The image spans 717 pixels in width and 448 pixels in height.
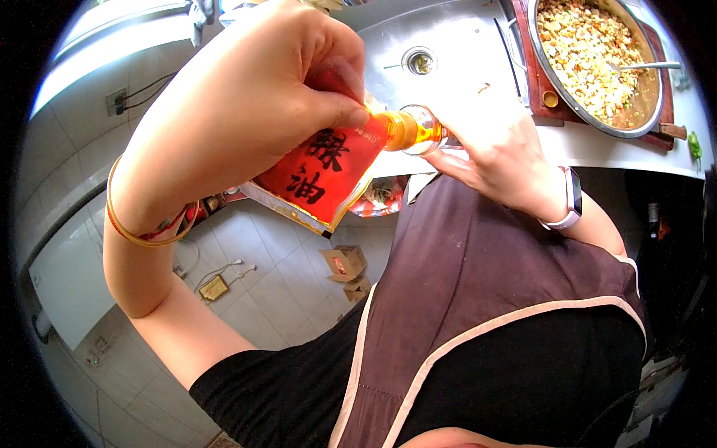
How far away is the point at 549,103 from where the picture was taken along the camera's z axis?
256 millimetres

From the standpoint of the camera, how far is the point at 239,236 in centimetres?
131.1

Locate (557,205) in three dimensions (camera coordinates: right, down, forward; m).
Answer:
(0.163, -0.014, 0.146)

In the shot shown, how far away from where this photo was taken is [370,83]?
2.072 feet

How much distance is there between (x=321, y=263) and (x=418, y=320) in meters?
1.780

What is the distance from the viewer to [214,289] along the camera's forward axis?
3.618 ft

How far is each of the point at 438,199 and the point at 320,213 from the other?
0.226 metres

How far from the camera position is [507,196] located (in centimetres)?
16.0

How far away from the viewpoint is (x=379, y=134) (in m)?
0.144

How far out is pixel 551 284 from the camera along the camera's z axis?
0.470ft

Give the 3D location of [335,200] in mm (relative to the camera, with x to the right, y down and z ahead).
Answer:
(-20, -14, 146)

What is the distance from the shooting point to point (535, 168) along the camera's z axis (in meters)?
0.139

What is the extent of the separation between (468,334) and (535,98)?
38.6 centimetres

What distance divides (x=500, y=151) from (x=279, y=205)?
14.4cm

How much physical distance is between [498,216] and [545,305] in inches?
4.41

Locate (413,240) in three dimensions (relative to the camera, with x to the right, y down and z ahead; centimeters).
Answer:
(5.9, 2.2, 28.5)

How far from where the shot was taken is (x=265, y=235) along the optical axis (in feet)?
4.934

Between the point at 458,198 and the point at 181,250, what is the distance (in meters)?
1.313
